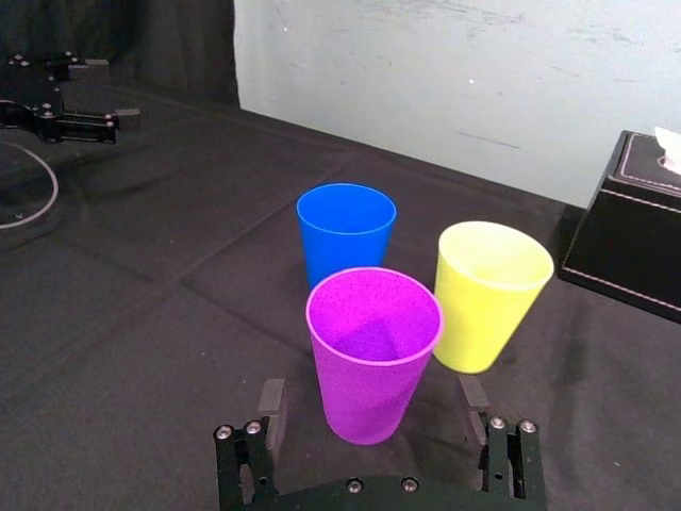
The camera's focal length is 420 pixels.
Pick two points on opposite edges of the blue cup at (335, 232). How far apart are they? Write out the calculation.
Real span: about 5.7 cm
Endpoints: (302, 238), (392, 224)
Span in pixels = sqrt((392 - 302)^2 + (238 - 224)^2) = 91 px
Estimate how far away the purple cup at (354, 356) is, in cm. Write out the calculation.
Real span: about 8.7 cm
Endpoints: (326, 418), (395, 272)
Span in pixels = sqrt((395 - 326)^2 + (418 - 272)^2) = 161 px
Distance from the camera = focal length * real span / span in pixels = 420 * 8.7 / 161 = 22.7 cm
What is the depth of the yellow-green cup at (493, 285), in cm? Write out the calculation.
Real span: about 9.3 cm
Endpoints: (487, 369), (498, 223)
Span in pixels = sqrt((498 - 487)^2 + (369 - 223)^2) = 146 px
Distance from the camera = focal length * real span / span in pixels = 420 * 9.3 / 146 = 26.8 cm
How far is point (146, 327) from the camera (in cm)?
28.6
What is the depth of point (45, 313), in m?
0.29
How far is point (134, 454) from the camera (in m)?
0.21
